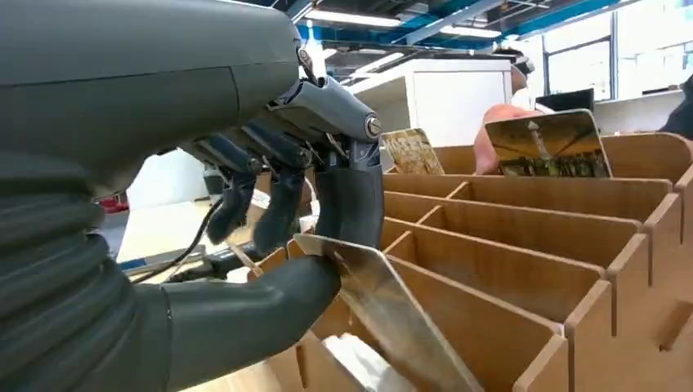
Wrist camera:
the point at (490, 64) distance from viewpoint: 51.7 cm.
